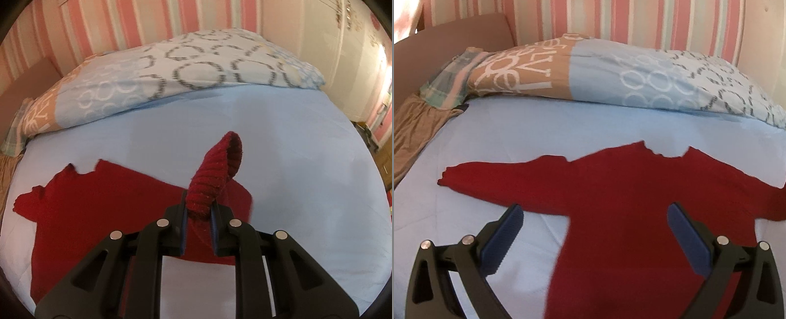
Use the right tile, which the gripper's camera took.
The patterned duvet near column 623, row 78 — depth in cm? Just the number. 57.1
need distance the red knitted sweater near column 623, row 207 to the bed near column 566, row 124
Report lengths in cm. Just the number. 32.8
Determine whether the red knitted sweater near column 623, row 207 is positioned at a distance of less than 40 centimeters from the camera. yes
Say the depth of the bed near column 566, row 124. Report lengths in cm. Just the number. 53.8
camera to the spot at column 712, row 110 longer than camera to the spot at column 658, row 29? no
